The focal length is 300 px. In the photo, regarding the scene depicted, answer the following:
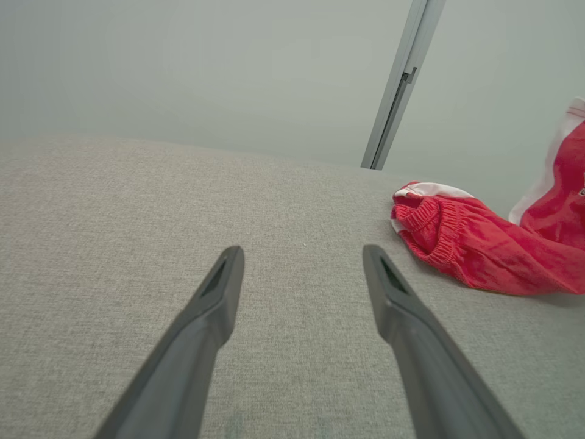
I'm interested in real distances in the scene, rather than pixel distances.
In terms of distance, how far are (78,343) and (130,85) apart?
66.7 centimetres

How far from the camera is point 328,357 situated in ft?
0.629

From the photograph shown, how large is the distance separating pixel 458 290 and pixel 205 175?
30.0 cm

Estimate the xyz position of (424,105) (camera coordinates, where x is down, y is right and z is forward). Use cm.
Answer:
(-28.8, 33.0, 74.2)

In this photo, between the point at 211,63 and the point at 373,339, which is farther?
the point at 211,63

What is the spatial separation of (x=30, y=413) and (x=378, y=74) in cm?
77.1

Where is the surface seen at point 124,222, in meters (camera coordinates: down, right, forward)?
(0.003, -0.148, 0.269)

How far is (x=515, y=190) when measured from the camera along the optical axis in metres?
0.867

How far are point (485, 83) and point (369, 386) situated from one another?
31.83 inches

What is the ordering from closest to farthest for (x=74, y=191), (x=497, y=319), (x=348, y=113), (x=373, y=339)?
(x=373, y=339)
(x=497, y=319)
(x=74, y=191)
(x=348, y=113)

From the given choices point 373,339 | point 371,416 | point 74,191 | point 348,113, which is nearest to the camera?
point 371,416

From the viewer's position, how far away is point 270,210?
31.8 cm

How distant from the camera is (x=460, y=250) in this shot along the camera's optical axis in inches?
10.07

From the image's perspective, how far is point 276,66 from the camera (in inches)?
26.59

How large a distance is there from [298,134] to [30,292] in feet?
2.134

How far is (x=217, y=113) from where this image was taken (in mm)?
726

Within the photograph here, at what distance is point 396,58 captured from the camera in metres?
0.674

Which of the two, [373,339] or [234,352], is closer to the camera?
[234,352]

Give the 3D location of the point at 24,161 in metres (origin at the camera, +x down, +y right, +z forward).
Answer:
(-0.065, -0.302, 0.345)

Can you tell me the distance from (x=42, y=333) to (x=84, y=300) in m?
0.028

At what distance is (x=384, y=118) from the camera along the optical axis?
750 mm

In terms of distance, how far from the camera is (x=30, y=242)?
234mm

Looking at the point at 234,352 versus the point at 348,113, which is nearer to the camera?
the point at 234,352
